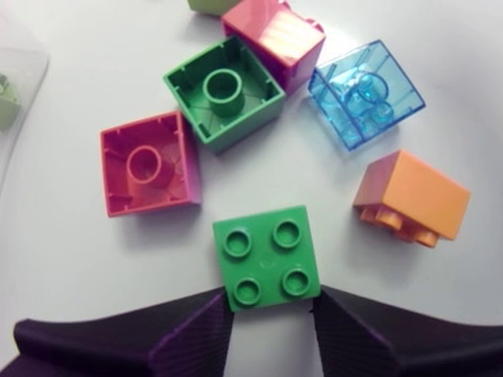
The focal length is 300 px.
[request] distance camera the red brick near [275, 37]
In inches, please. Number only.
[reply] 3.4
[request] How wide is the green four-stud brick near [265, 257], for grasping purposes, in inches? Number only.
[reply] 1.2
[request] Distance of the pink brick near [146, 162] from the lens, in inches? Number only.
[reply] 3.9
